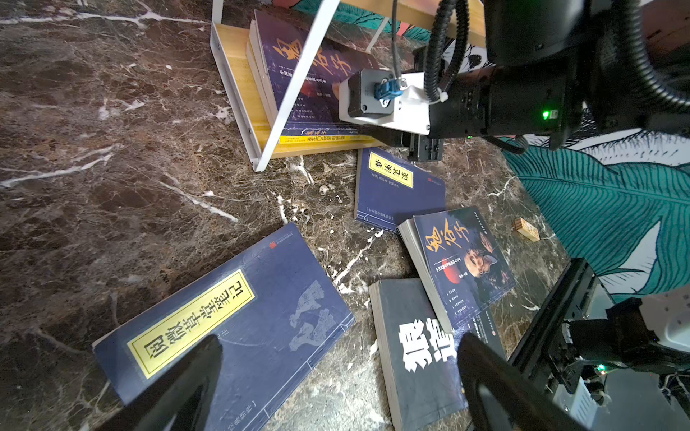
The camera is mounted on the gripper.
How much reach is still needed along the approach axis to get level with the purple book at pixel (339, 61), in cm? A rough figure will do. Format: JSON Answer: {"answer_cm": 35}
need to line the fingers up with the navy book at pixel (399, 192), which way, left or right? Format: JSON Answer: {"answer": "right"}
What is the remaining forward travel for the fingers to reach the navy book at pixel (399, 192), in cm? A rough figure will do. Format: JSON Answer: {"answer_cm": 31}
